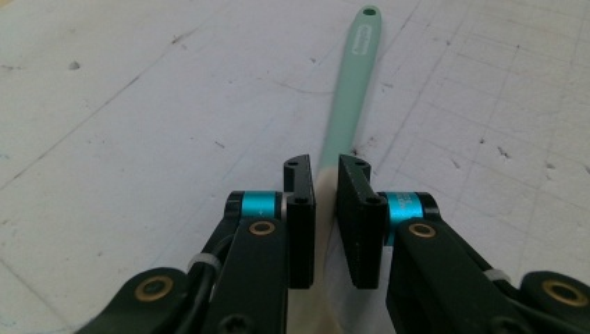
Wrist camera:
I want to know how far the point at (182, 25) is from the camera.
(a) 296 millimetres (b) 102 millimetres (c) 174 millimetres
c
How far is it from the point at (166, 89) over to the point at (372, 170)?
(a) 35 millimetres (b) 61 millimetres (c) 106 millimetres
c
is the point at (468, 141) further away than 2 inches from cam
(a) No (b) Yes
b
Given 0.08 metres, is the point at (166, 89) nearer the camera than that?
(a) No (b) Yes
a
